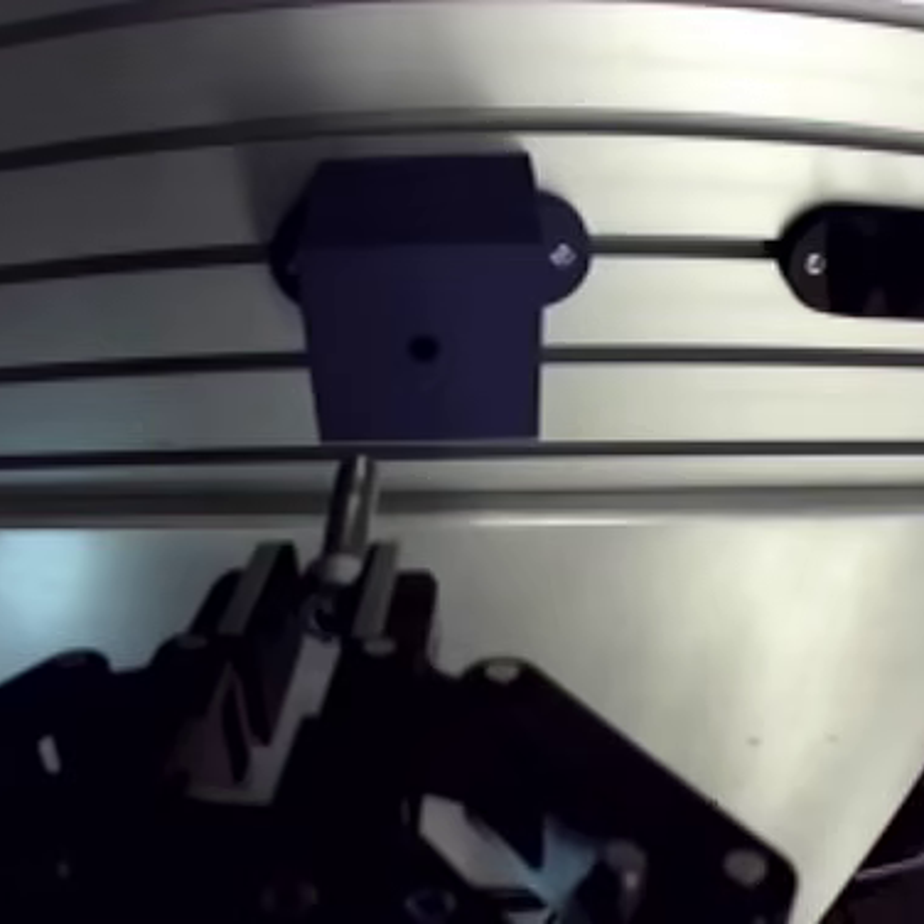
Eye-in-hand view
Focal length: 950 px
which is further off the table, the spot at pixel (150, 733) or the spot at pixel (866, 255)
The spot at pixel (150, 733)

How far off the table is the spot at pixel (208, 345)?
~0.000m

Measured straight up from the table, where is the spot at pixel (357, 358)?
~0.069m

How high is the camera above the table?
~0.322m

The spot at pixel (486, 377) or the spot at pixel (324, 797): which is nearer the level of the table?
The spot at pixel (486, 377)

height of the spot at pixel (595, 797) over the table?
~0.264m

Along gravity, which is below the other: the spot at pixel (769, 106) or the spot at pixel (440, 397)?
The spot at pixel (769, 106)

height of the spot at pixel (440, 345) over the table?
~0.068m

